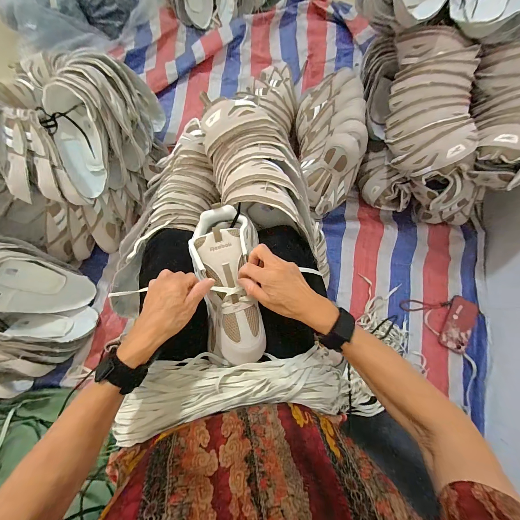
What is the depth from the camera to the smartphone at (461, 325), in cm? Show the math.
Opposite edges: (466, 299), (449, 350)
Physical size across the line of sight ≈ 15.9 cm
Size in pixels = √((466 − 449)² + (350 − 299)²) = 54 px
Focal length ≈ 240 px
Distance = focal length × physical size ÷ size in pixels = 240 × 15.9 ÷ 54 = 70.7 cm
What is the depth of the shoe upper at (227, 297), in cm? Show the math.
Opposite edges: (220, 207), (233, 365)
Physical size across the line of sight ≈ 26.4 cm
Size in pixels = √((233 − 220)² + (365 − 207)²) = 159 px
Distance = focal length × physical size ÷ size in pixels = 240 × 26.4 ÷ 159 = 39.8 cm
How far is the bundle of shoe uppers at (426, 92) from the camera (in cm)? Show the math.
Opposite edges: (434, 26), (430, 173)
Physical size across the line of sight ≈ 35.3 cm
Size in pixels = √((434 − 430)² + (173 − 26)²) = 147 px
Distance = focal length × physical size ÷ size in pixels = 240 × 35.3 ÷ 147 = 57.6 cm
